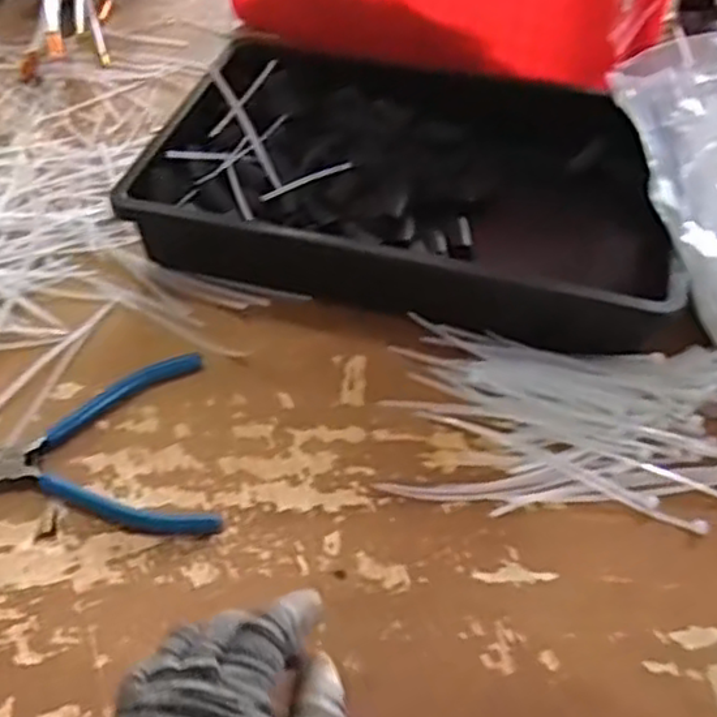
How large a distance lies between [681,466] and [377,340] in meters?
0.199

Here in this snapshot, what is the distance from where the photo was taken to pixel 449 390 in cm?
50.7

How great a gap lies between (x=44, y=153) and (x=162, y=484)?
34.2cm

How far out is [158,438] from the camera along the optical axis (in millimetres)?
484

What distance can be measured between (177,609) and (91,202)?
34.2 centimetres

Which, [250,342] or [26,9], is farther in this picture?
[26,9]

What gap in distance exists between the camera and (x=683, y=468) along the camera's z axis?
1.561 feet

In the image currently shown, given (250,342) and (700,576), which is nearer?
(700,576)

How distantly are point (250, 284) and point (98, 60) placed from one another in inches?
13.84

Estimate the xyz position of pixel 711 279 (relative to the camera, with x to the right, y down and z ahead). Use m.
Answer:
(0.218, -0.049, 0.510)

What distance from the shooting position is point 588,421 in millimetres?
487

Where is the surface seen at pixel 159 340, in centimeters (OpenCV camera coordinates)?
(-13.0, -1.1, 53.2)

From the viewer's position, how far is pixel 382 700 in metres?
0.386

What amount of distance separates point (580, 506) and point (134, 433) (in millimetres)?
262

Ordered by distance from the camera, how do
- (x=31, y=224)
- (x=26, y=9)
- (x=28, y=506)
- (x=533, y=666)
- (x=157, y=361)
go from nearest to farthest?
(x=533, y=666) → (x=28, y=506) → (x=157, y=361) → (x=31, y=224) → (x=26, y=9)

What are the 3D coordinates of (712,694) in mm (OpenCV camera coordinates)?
(169, 161, 392)

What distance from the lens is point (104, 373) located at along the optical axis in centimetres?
51.9

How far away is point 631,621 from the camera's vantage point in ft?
1.366

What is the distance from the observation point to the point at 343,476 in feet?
1.545

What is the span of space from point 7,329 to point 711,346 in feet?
1.491

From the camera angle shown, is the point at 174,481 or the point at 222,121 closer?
the point at 174,481

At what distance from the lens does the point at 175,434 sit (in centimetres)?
48.7

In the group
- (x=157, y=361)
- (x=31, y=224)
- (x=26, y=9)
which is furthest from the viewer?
(x=26, y=9)
